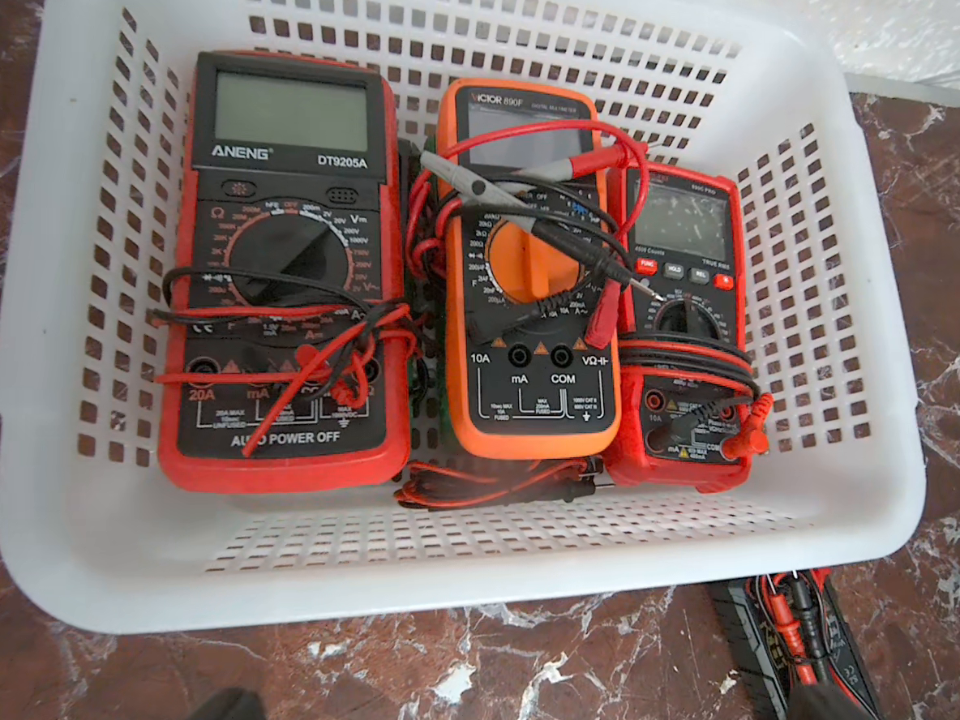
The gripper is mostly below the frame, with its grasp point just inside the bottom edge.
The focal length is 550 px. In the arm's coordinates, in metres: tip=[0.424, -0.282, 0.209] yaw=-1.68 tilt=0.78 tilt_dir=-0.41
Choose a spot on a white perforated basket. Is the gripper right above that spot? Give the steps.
White perforated basket: pixel (424, 586)
Spot straight below the gripper: (414, 616)
Error right in the image ≈ -0.008 m
Error up in the image ≈ 0.016 m
Image right, in the arm's axes = (cos(yaw), sin(yaw)) = (cos(-1.68), sin(-1.68)) = (-0.109, -0.994)
Image up, in the arm's axes = (-sin(yaw), cos(yaw)) = (0.994, -0.109)
Move = error right * image right + error up * image up = -0.008 * (-0.109, -0.994) + 0.016 * (0.994, -0.109) = (0.017, 0.006) m
Target = tip + move = (0.424, -0.282) + (0.017, 0.006) = (0.441, -0.276) m
Length of the move = sqrt(0.017^2 + 0.006^2) = 0.018 m
Lined up (within 0.02 m)? 0.018 < 0.02, so yes
